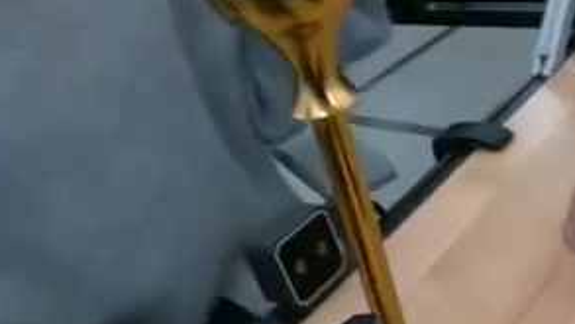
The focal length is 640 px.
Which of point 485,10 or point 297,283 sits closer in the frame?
point 297,283

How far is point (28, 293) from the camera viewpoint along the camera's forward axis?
0.403 meters

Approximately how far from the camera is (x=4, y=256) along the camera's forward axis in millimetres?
397

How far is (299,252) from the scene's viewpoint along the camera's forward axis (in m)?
0.365

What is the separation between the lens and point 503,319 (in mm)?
322

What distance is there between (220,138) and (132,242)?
0.094 m

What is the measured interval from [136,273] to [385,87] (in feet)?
8.125

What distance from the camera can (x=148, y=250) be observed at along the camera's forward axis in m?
0.425

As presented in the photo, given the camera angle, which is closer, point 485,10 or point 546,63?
point 546,63

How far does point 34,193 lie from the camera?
1.307 ft

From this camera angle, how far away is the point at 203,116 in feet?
1.506

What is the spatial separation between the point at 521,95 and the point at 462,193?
0.514 ft

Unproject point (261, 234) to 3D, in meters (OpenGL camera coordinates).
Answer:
(-0.013, -0.043, -0.382)

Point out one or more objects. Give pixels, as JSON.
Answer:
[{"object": "gold stem", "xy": [377, 305]}]

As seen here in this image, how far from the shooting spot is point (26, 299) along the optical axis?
0.403 meters

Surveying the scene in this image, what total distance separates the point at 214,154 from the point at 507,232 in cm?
20.8

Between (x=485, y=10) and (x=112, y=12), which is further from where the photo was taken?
(x=485, y=10)

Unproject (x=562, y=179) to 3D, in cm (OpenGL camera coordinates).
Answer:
(19.0, -1.1, -41.5)
